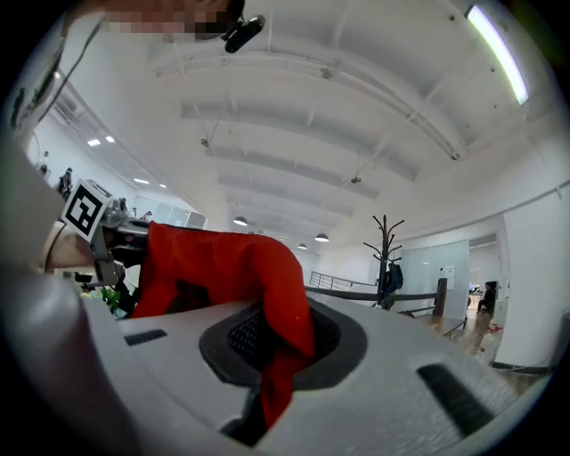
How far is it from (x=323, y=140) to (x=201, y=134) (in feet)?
9.669

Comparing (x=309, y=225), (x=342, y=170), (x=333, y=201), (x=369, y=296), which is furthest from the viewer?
(x=309, y=225)

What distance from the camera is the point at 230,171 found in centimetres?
437.6

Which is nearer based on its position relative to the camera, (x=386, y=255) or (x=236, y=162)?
(x=386, y=255)

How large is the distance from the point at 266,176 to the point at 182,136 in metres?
2.736

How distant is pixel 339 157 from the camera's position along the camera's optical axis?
2889 millimetres

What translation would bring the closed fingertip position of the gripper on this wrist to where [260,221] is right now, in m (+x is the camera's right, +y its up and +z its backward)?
(-1.442, 0.199, -7.203)

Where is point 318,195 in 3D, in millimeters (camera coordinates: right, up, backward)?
(1121, 1012, -4643)

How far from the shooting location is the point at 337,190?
407.8cm

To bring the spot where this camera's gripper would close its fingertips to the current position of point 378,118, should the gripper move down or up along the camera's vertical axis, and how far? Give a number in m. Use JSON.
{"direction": "up", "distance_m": 1.845}

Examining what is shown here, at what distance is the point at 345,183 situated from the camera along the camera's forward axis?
3.682 m

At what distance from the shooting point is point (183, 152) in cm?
278.9

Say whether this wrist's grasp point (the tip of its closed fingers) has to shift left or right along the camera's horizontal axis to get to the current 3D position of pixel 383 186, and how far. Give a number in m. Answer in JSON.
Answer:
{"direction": "right", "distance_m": 2.791}

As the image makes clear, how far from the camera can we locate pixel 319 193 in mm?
4544

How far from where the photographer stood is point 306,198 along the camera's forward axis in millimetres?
4934

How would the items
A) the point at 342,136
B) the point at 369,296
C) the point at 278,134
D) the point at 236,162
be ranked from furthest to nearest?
the point at 236,162 > the point at 278,134 > the point at 342,136 > the point at 369,296

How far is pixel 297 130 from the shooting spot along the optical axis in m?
2.286

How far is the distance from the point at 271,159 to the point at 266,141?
70.2 cm

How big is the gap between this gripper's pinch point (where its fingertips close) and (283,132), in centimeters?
313.7

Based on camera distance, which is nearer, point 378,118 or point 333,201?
point 378,118

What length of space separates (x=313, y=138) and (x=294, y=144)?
64.1cm

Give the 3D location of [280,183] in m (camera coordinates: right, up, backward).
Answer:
(-0.230, 1.409, -4.500)

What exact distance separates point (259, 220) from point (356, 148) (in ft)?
19.119

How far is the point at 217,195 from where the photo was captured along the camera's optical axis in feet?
17.572

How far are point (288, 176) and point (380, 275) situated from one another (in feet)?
12.408

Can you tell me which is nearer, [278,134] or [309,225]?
[278,134]

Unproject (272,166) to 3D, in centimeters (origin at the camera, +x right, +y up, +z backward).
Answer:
(-41.8, 161.8, -363.0)
